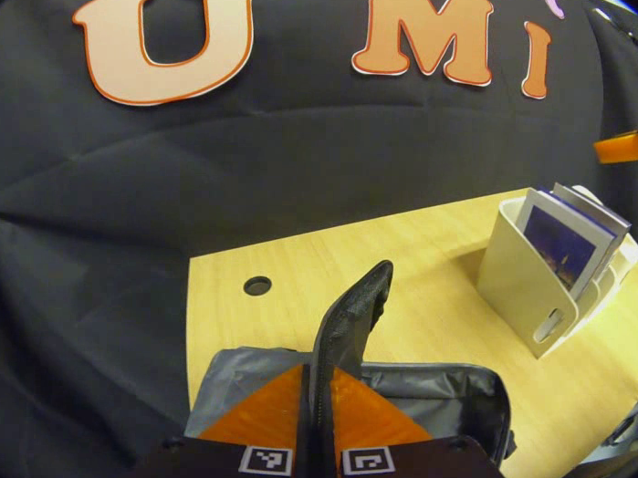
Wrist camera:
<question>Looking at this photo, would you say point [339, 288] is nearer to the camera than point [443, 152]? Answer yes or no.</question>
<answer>Yes</answer>
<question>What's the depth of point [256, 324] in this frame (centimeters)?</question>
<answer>47.9</answer>
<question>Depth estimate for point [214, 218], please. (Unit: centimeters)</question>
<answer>60.4</answer>
